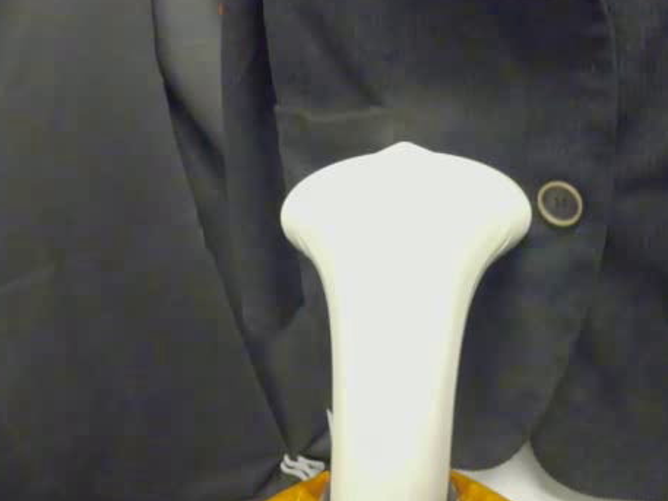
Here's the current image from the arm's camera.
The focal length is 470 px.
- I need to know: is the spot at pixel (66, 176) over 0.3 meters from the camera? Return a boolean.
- True
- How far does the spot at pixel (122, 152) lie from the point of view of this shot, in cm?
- About 71.2 centimeters.
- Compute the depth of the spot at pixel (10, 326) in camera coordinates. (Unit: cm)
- About 57.9 centimeters.
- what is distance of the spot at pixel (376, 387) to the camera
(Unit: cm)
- About 11.6 centimeters.
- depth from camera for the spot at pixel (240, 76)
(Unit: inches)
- About 11.0 inches.
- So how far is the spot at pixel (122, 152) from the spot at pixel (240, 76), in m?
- About 0.525 meters.
